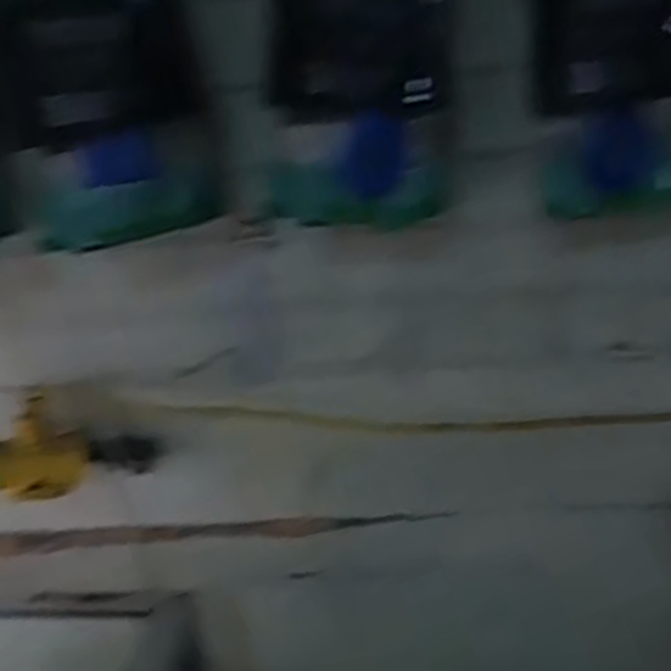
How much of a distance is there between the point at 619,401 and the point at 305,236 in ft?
1.072

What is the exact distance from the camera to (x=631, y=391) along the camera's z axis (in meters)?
0.817

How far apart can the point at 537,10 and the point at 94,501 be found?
0.589 m

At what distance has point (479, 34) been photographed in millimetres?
638

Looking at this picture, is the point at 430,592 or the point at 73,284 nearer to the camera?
the point at 73,284

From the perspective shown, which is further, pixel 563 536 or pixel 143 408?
pixel 563 536

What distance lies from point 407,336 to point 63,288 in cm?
28.5

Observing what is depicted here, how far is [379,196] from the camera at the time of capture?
63.7 cm

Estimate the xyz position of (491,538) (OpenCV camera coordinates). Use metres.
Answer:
(0.161, 0.209, 0.910)

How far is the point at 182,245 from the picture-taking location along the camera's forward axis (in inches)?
29.14

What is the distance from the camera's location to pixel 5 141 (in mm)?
666

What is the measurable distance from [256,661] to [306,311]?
0.437 meters

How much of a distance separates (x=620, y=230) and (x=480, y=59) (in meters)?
0.157

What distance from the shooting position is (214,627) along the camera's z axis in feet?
3.130

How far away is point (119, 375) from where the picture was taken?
80.1 cm

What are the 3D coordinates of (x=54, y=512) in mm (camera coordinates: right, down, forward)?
(-275, 174, 885)

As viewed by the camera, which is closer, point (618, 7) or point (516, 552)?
point (618, 7)

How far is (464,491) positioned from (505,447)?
0.060 meters

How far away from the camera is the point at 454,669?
962 mm

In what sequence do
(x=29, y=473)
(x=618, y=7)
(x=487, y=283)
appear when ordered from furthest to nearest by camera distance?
(x=29, y=473), (x=487, y=283), (x=618, y=7)

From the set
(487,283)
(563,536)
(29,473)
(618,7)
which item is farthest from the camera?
(563,536)

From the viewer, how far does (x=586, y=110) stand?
60.7 centimetres

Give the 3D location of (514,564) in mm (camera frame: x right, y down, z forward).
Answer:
(187, 239, 920)
